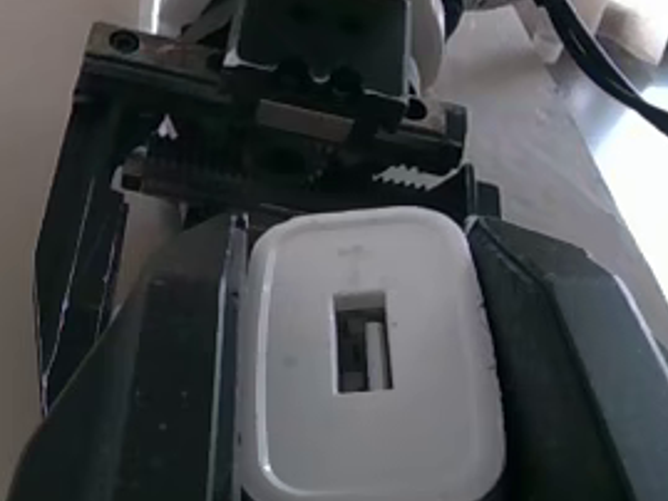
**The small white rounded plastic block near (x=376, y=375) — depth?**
8.2 cm

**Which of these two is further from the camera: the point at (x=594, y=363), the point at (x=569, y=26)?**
The point at (x=569, y=26)

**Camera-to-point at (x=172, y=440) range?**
7.0 cm

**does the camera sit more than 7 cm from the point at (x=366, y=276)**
Yes

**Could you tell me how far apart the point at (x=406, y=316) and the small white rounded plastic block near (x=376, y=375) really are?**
0.6 cm

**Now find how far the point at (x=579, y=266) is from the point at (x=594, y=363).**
1.4 cm

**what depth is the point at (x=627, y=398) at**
7.1 cm

